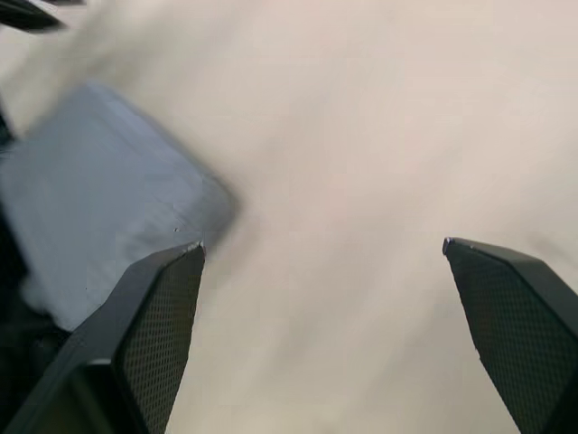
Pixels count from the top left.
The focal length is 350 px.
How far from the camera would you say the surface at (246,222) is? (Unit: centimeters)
About 21.5 cm.
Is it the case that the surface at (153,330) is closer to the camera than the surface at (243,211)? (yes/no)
Yes
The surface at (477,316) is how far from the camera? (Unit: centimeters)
Its depth is about 8.4 cm.
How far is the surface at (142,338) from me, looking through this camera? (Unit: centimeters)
Close to 6.0 cm.
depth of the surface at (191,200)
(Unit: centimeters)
Depth: 19.9 cm.
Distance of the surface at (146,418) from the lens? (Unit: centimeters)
Depth: 6.2 cm.
